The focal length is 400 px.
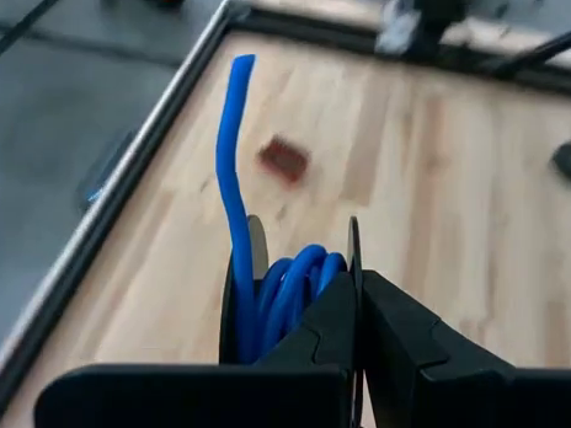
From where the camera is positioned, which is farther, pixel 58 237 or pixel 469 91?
pixel 58 237

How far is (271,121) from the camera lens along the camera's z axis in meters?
0.643

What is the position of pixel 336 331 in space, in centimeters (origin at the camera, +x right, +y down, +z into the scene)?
(0.9, 2.0, 6.9)

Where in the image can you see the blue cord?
(283,290)

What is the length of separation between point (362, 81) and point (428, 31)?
15.7 cm

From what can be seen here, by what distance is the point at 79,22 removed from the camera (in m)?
2.085

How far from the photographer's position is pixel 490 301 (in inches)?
18.60

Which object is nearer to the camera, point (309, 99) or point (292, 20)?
point (309, 99)

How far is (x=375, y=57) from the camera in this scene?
2.368 feet

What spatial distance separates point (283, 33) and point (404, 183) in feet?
1.262

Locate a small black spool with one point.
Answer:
[259, 251]

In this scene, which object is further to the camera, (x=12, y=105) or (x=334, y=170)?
(x=12, y=105)

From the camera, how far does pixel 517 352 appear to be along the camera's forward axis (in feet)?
1.440

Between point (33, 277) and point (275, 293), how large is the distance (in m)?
1.502

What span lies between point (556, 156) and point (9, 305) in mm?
1530

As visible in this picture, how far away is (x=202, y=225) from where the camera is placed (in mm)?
544

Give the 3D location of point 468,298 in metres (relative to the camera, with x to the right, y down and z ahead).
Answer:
(0.228, 0.105, 0.476)

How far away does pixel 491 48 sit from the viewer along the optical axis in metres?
0.707

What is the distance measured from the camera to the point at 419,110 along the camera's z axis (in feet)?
2.136
